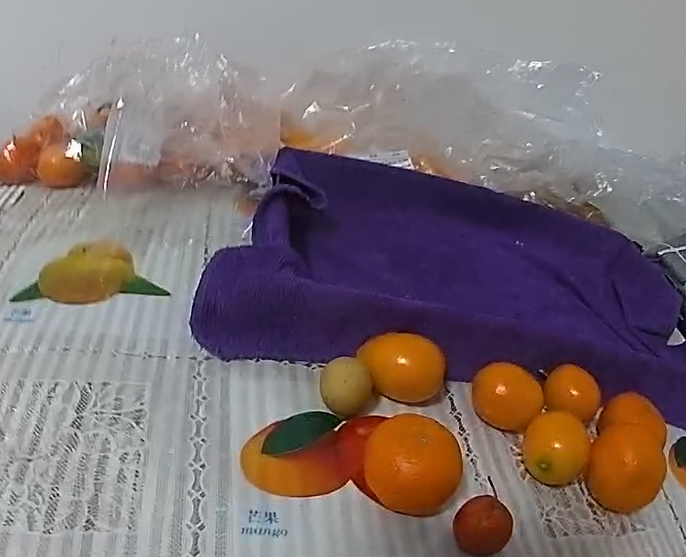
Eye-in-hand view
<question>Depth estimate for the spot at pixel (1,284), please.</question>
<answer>Approximately 10.5 inches.</answer>
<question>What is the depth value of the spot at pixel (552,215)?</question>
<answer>Approximately 18.1 inches.</answer>
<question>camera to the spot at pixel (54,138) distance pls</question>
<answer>Approximately 15.1 inches.</answer>
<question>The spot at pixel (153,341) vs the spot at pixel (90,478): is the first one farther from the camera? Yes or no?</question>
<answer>Yes.</answer>
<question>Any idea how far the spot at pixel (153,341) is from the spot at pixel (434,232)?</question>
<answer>Approximately 9.6 inches.</answer>
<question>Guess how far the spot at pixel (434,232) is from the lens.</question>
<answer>Approximately 16.6 inches.</answer>
